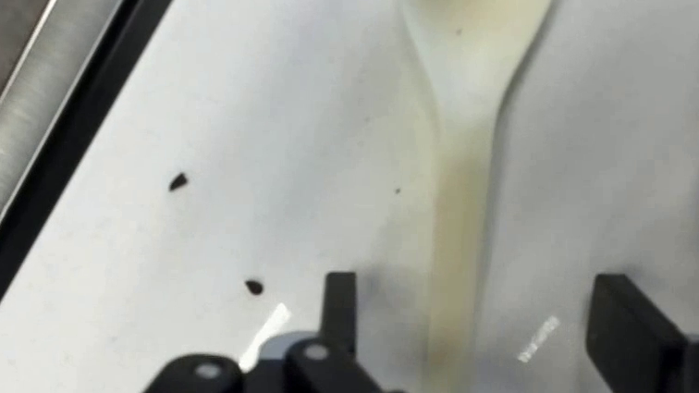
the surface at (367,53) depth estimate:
6.3 inches.
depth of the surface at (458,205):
6.6 inches.
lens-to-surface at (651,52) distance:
6.4 inches.
